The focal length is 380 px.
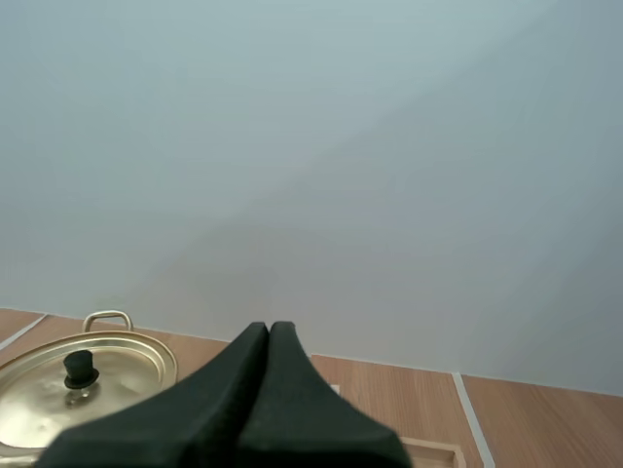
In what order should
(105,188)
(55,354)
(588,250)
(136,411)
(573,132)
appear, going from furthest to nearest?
(105,188) → (588,250) → (573,132) → (55,354) → (136,411)

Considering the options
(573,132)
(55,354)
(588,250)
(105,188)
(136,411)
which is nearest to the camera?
(136,411)

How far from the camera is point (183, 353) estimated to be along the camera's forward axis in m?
0.517

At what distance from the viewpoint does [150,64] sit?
0.442 m

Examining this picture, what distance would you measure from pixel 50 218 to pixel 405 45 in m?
0.518

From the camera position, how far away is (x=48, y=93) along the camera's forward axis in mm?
468

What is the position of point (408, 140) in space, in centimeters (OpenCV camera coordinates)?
(10.9, -11.2, 43.6)

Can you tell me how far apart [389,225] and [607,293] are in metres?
0.284

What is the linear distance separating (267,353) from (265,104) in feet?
1.283

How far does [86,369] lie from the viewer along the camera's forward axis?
33.5 centimetres

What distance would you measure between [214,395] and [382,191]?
0.411 metres

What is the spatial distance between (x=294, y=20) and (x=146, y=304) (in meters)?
0.427

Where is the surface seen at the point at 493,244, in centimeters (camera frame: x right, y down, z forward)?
(22.0, 0.8, 46.2)

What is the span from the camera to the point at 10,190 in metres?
0.519

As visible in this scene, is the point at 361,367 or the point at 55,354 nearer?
the point at 55,354

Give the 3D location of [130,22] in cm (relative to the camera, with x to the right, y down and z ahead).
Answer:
(-21.1, -24.7, 43.0)

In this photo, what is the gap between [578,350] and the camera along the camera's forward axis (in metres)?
0.491

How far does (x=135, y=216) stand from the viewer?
50.8 cm

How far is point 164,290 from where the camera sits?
53.9 centimetres

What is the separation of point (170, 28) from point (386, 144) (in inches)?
11.07

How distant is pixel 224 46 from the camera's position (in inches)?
16.79

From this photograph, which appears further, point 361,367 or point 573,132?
point 361,367

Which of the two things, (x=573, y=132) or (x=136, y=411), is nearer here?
(x=136, y=411)
